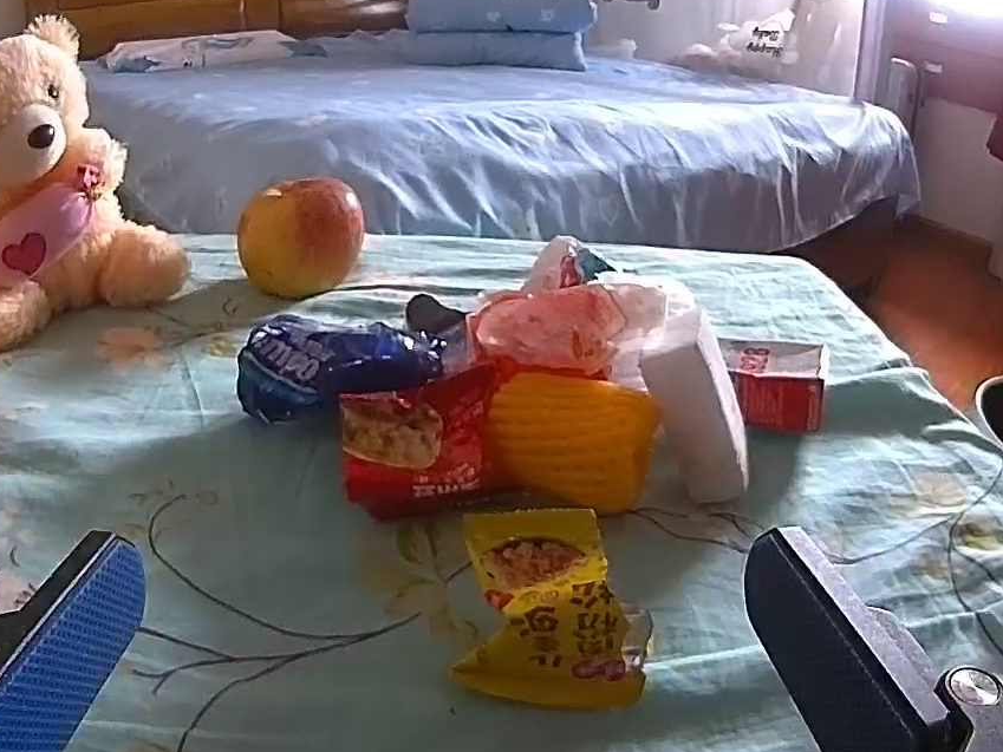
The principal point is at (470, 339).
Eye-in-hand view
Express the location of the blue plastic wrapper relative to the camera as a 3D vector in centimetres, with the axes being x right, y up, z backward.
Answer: -7.1, -2.0, -35.4
